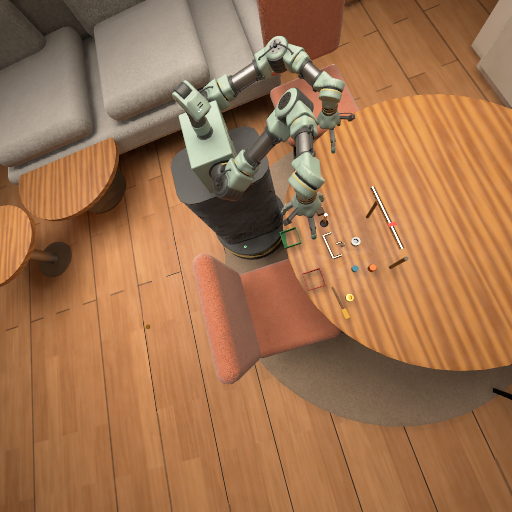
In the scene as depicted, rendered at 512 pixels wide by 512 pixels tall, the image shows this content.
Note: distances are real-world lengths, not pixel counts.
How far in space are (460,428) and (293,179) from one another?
1.937 metres

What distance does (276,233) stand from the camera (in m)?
1.758

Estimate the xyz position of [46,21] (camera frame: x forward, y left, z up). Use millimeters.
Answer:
(2193, 1866, 2088)

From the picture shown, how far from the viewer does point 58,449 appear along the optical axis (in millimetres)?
1969

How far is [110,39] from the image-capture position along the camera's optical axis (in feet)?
6.800

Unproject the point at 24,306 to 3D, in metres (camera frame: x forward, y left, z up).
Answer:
(2.351, 2.210, -0.482)

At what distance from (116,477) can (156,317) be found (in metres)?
1.176

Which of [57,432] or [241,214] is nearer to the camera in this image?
[241,214]

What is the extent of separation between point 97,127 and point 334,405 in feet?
9.374

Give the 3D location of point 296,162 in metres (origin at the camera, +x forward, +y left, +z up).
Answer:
(0.651, -0.107, 0.247)

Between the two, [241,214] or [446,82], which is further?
[446,82]

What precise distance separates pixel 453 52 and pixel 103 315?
379.5cm

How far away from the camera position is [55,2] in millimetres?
2101

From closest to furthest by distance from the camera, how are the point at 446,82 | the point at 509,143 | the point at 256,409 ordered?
the point at 509,143, the point at 256,409, the point at 446,82

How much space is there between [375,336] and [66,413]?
2475 mm

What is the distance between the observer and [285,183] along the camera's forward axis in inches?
83.06

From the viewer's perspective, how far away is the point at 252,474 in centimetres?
167.5

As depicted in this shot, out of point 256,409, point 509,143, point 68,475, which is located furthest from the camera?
point 68,475

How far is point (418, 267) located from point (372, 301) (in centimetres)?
25.3

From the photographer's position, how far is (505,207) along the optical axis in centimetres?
108.2

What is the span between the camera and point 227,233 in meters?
1.593

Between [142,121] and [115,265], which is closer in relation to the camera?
[142,121]

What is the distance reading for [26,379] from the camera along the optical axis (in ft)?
7.110
